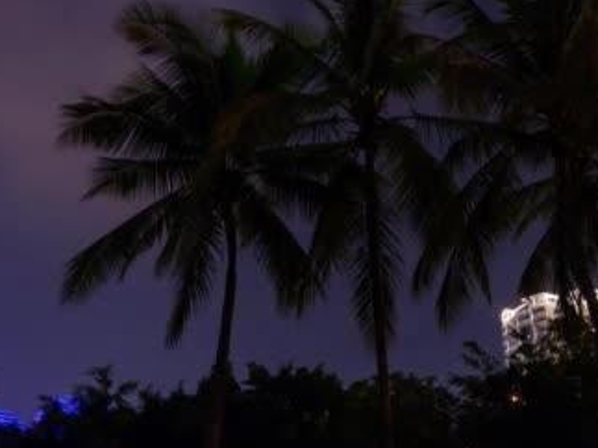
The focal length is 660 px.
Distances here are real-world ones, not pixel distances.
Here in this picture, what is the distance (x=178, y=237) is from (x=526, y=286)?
6.80 meters

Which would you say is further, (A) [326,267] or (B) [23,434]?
(B) [23,434]

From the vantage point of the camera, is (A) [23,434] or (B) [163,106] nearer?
(B) [163,106]

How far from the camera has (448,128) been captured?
1082 centimetres

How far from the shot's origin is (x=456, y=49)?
36.1ft

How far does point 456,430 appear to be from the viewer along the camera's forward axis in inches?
623

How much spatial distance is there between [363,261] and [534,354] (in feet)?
29.4

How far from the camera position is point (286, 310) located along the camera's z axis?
11.9 meters

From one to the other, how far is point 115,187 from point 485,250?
266 inches

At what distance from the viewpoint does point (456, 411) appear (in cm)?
1667

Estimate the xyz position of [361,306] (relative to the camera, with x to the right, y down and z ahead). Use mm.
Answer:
(987, 1287, 10206)

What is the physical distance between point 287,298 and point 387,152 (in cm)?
333

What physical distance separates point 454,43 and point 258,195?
174 inches

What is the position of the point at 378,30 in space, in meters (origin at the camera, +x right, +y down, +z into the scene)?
(1.27, -3.06, 10.51)

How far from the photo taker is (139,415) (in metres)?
23.1

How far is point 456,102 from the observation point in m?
10.8

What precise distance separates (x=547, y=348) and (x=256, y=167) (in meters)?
11.7

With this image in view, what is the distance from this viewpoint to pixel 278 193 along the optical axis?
1226 centimetres

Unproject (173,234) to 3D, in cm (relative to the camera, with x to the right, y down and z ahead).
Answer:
(-206, 18, 1126)

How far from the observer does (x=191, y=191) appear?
880cm
